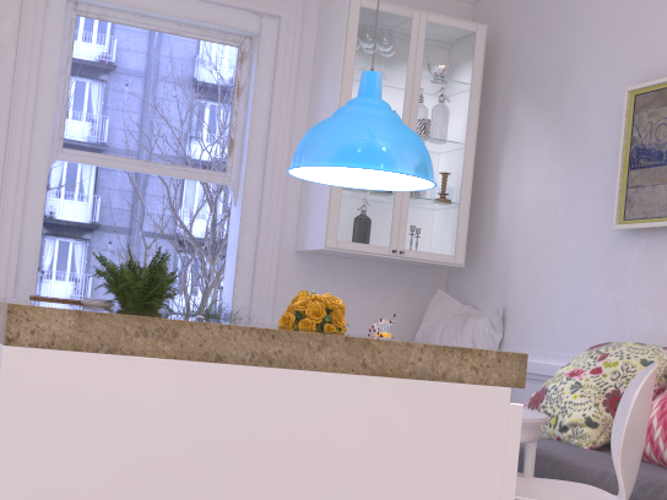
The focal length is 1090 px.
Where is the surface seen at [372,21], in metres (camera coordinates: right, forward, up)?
(0.20, 5.63, 1.17)

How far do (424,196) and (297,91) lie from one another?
899mm

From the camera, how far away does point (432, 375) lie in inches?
52.9

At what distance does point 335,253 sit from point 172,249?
357 centimetres

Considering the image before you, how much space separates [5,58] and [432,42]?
7.13 ft

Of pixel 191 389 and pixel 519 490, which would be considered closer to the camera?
pixel 191 389

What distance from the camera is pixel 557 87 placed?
5.45 metres

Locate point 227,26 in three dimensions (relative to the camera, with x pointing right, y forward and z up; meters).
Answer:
(-0.56, 5.78, 1.18)

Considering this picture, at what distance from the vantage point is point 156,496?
1204 mm

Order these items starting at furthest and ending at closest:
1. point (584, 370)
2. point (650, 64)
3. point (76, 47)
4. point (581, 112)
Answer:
point (76, 47) → point (581, 112) → point (650, 64) → point (584, 370)

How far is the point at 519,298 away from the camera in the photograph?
18.1ft

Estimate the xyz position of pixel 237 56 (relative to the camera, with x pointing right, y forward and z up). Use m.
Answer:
(-0.52, 5.91, 1.04)

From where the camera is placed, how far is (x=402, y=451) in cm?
133

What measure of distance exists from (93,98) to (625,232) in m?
2.73

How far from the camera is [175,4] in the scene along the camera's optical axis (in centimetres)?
567

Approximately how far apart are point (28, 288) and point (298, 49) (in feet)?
6.25

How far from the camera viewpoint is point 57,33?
5.42m

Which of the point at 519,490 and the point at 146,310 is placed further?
the point at 146,310

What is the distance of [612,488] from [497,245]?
241 centimetres

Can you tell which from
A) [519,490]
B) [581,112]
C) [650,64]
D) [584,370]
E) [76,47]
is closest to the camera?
[519,490]

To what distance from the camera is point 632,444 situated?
2.91 meters

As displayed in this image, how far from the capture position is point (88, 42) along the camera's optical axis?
559 cm

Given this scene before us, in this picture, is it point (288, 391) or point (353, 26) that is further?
point (353, 26)
